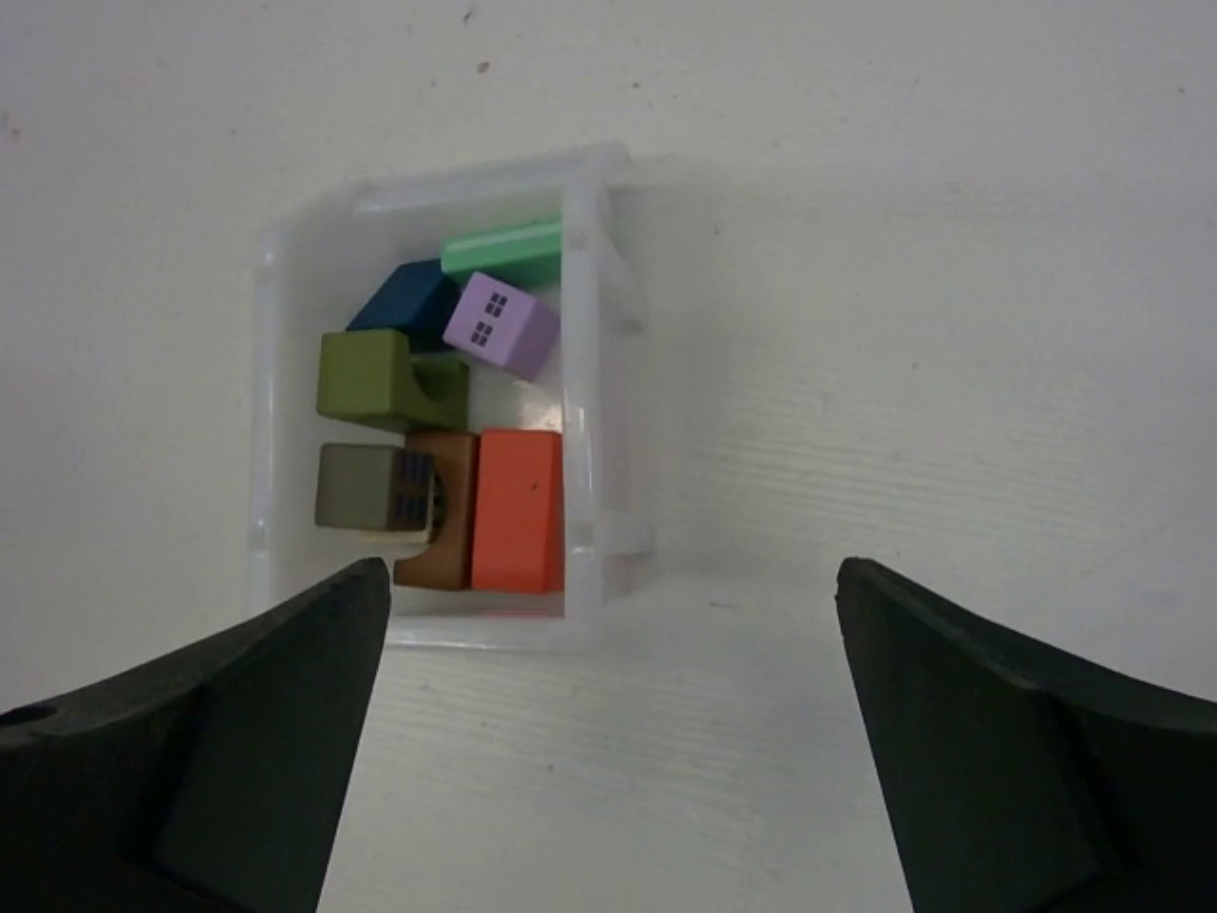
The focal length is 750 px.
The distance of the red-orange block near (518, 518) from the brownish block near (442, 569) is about 1.4 inches.
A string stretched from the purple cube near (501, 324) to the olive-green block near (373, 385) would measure 2.1 inches.
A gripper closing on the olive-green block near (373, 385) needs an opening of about 1.4 inches.
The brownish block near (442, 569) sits 10.9 inches from the camera.
